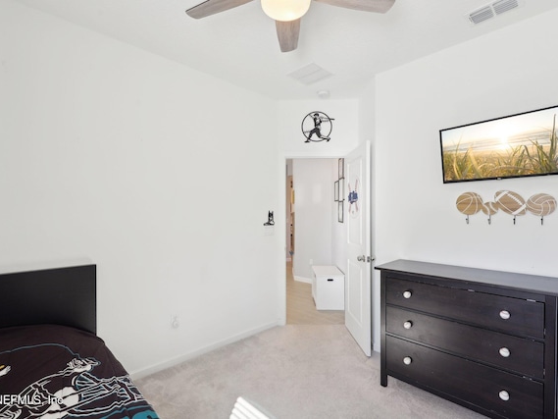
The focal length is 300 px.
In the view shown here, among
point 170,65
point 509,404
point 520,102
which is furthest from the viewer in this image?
point 170,65

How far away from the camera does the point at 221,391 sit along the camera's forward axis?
2.31 metres

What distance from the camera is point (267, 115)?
3630 mm

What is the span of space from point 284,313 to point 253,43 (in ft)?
9.72

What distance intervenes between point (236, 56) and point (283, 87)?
812 mm

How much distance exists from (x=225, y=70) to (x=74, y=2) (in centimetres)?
129

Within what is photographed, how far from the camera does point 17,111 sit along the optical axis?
6.34 feet

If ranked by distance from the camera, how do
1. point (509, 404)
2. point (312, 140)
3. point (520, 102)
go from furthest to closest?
point (312, 140) > point (520, 102) > point (509, 404)

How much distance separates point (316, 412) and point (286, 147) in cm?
277

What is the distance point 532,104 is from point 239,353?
3191mm

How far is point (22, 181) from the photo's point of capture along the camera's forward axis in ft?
6.38

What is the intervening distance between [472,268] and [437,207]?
22.1 inches

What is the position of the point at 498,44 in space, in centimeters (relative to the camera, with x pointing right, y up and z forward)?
(168, 127, 235)

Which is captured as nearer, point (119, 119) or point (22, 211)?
point (22, 211)

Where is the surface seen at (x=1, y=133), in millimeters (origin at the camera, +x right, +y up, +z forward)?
(-1813, 493, 1875)

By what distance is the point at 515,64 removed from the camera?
2.28 meters

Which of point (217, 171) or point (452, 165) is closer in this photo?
point (452, 165)

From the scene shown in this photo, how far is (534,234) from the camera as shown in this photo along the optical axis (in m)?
2.17

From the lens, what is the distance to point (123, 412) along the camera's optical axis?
112 centimetres

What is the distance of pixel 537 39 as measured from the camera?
2186mm

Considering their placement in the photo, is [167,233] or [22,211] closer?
[22,211]

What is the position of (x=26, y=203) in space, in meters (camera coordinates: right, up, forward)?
(-1.72, 0.04, 1.96)

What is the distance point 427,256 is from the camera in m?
2.71
